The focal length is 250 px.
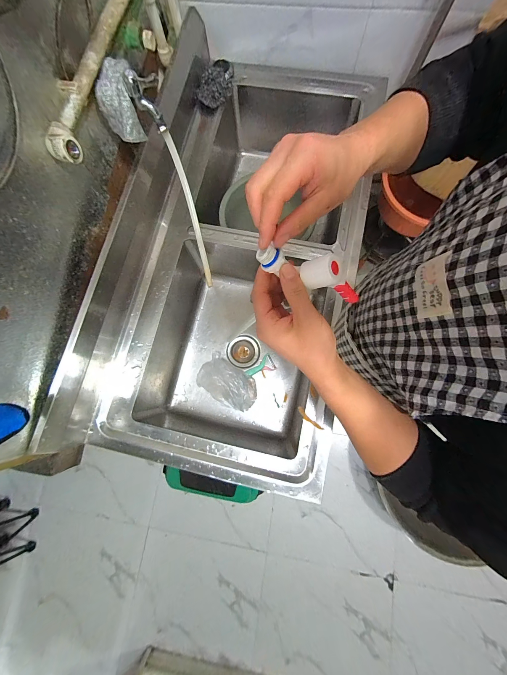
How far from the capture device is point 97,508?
4.047ft

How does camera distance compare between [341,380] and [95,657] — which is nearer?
[341,380]

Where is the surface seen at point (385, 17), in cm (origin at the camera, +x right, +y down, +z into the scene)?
(34.4, -83.7, 64.4)

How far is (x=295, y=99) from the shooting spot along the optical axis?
79.2 cm

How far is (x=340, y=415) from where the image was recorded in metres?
0.297

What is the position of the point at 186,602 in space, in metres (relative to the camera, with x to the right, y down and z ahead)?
(-0.325, 1.284, 1.198)

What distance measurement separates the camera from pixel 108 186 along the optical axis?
0.592m

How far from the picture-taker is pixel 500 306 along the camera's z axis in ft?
0.637

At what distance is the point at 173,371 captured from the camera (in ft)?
2.709

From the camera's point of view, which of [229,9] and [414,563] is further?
[414,563]

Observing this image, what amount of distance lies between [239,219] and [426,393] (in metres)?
0.830

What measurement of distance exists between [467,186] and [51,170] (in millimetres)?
643

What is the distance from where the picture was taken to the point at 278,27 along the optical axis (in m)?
0.698

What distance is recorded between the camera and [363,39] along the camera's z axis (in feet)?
2.236

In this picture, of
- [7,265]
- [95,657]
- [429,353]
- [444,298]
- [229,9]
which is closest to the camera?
[444,298]

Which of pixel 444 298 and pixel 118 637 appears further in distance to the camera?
pixel 118 637

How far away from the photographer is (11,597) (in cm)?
114.2

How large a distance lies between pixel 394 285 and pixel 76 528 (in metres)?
1.708

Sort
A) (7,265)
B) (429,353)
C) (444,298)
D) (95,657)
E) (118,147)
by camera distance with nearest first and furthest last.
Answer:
(444,298) → (429,353) → (7,265) → (118,147) → (95,657)

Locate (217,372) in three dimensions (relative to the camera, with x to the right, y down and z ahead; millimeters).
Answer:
(-109, 104, 740)

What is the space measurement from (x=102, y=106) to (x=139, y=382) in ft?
1.927

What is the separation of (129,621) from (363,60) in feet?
7.758

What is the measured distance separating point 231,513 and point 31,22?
1.661 m
